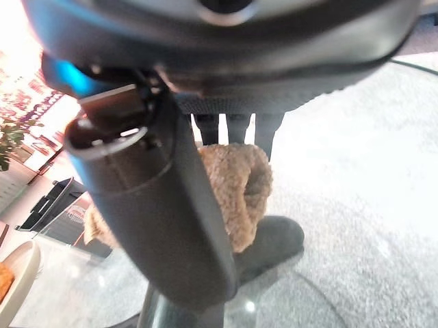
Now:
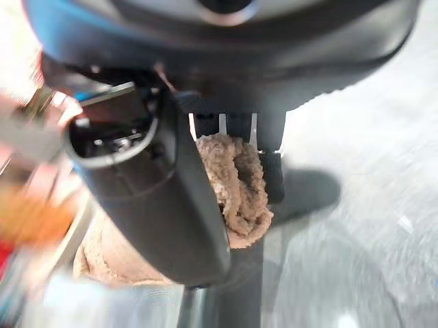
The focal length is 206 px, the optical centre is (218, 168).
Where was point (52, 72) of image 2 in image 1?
on the gripper
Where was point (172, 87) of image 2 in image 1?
on the gripper
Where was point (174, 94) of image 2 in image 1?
on the gripper
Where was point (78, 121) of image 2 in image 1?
on the gripper
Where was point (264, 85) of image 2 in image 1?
on the gripper
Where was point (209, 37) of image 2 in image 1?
on the gripper
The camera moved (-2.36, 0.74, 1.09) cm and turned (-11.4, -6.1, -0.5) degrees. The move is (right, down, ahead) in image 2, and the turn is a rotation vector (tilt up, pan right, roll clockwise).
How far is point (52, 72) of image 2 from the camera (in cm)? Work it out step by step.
Match in image 1: it moves with the camera, so can't triangulate
Estimated depth ≈ 5.0 cm
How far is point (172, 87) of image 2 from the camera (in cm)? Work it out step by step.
Match in image 1: it moves with the camera, so can't triangulate
Estimated depth ≈ 6.2 cm
